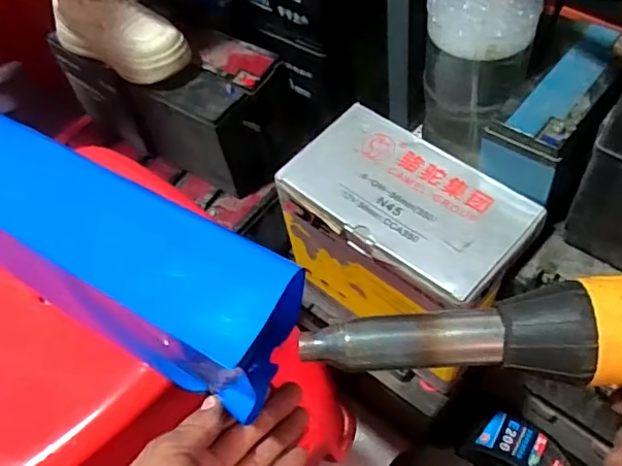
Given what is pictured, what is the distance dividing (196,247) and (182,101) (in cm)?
54.8

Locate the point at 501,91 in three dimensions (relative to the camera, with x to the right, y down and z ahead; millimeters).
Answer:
(192, -141, 581)

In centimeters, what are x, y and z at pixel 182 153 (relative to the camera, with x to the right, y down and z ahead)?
(-20.6, -12.6, 95.3)

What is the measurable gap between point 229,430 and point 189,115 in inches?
21.69

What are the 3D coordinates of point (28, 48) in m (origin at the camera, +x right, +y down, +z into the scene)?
(-0.680, -0.439, 1.463)

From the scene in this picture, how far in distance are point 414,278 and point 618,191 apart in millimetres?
192

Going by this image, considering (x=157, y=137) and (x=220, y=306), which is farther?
(x=157, y=137)

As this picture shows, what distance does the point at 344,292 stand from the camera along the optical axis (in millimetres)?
706

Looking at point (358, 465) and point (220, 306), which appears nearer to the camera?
point (220, 306)

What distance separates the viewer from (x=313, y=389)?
706mm

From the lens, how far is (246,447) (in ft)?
1.376

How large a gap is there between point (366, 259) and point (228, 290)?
265 millimetres

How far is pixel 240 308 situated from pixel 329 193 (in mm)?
284

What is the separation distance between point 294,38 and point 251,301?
64.4 centimetres

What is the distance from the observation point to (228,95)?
2.742 feet

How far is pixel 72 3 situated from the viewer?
32.80 inches

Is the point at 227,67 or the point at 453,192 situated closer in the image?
the point at 453,192

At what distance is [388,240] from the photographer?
21.96 inches

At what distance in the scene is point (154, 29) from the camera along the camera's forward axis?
2.741ft

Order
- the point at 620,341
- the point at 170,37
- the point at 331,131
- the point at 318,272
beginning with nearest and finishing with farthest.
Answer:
the point at 620,341
the point at 331,131
the point at 318,272
the point at 170,37

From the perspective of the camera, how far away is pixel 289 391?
43.4 centimetres

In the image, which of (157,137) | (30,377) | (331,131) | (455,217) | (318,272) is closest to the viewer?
(30,377)

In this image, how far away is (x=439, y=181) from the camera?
1.942ft
